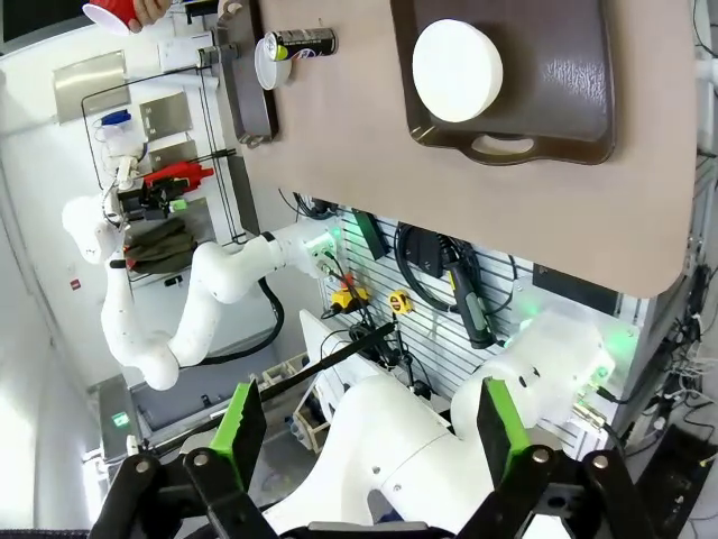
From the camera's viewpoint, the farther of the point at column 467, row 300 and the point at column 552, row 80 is the point at column 467, row 300.
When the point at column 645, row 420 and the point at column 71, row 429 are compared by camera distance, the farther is the point at column 71, row 429.
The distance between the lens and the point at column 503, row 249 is 49 cm.
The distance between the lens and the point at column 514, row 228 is 47 cm.
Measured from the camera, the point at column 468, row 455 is 41 cm away.
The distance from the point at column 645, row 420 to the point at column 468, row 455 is 104 cm.
